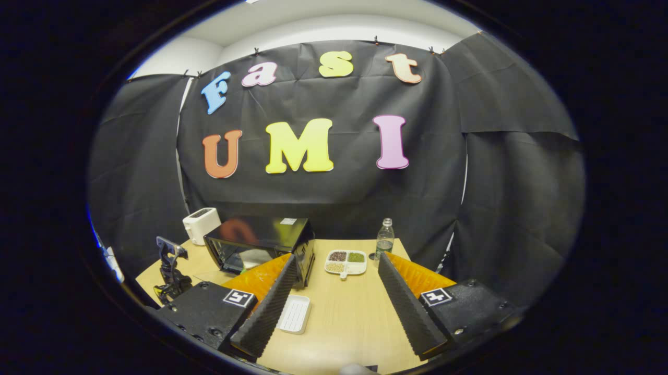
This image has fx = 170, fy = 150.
depth check: pixel (350, 262) beyond pixel (286, 152)? (Y/N)
Answer: N.
Tell me the distance from the camera to pixel (232, 158).
Answer: 81.0 centimeters.
How far does the camera sit from pixel (343, 305)?
Answer: 38.9 centimeters.
